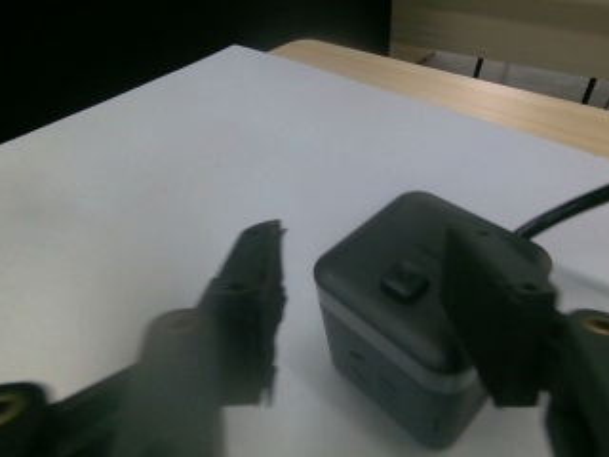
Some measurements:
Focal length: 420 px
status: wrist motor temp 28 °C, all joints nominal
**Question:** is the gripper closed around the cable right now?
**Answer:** No, it isn't.

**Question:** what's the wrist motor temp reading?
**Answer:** The wrist motor temp is 28 °C.

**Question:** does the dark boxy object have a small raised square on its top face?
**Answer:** Yes, there's a small raised square on top of it.

**Question:** How far off is the black cube @ (410, 372) from point (453, 250), in centimeters? Answer in JSON.
**Answer:** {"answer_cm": 4.5}

**Question:** distance between point (86, 136) and point (417, 23), in centimeters? Answer in JSON.
**Answer:** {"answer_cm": 140.6}

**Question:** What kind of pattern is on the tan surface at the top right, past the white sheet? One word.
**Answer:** Woodgrain

